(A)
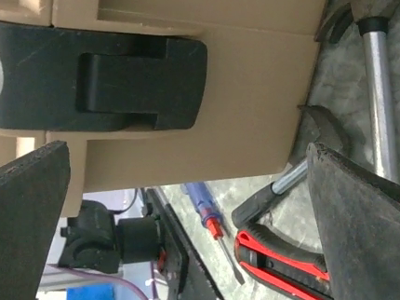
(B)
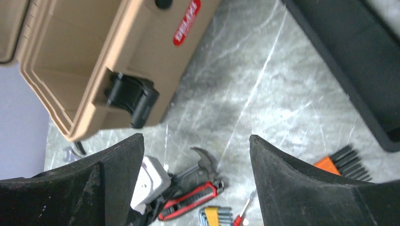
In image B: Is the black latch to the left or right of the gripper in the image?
left
